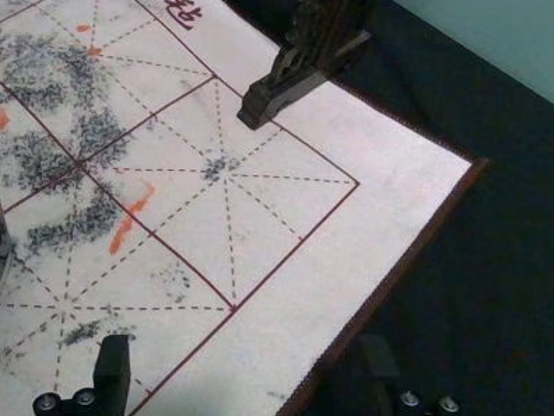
From this vantage point, how far off is pixel (65, 34) (millimeters)? A rough figure will do. Leave out the unit. 287
How far is pixel (119, 28) away from pixel (502, 238) (millimeters)? A rough figure will do. Leave out the unit. 233
How far do you reckon pixel (344, 121) is from pixel (60, 150) (millimeters)? A rough figure will do. Leave out the unit. 154
I want to know how far pixel (119, 28) is from the camera. Report lengths in millimeters. A rough figure will do. Leave out the unit. 301
Find the distance between pixel (502, 238) and the camera. Report lengths in millimeters. A rough figure will do. Leave out the unit. 290
